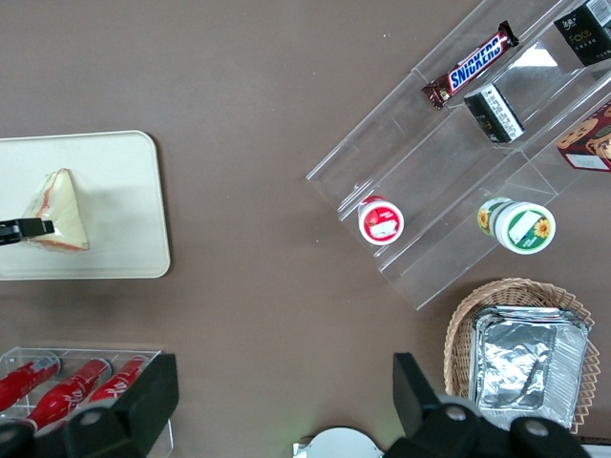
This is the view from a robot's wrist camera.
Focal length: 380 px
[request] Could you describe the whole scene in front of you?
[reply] I'm looking down at a brownish-grey surface with several containers on it. There is a white tray holding a wrapped wedge-shaped item, a clear rack with small packages and tubs, a clear bin of red bottles, and a woven basket with a foil-covered package. Black gripper parts show along the bottom edge and at the left.
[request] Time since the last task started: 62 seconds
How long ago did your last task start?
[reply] My last task started 62 seconds ago.
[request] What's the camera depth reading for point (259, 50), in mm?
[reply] About 572 millimeters.
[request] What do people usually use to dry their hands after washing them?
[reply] A towel
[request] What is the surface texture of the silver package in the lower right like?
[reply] Shiny and crinkled
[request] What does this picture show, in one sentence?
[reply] It shows an overhead view of packaged food items and containers arranged on a brownish-grey surface, with black gripper parts in view.
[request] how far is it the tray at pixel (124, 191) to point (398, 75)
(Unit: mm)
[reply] About 478 millimeters.
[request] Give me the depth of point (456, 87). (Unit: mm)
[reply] About 488 millimeters.
